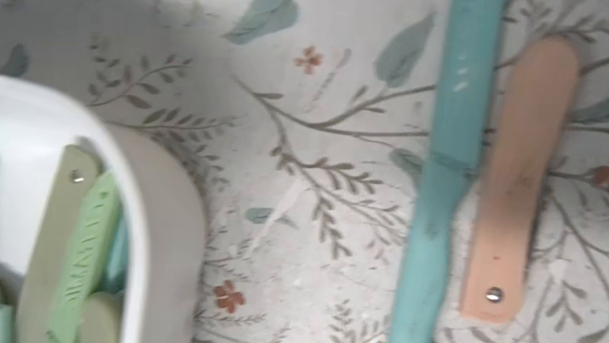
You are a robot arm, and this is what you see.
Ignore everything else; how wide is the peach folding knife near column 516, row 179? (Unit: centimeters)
2.2
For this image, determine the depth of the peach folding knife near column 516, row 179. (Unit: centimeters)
17.8
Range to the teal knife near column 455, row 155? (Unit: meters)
0.185
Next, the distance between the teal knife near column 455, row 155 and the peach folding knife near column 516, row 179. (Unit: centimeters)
2.4
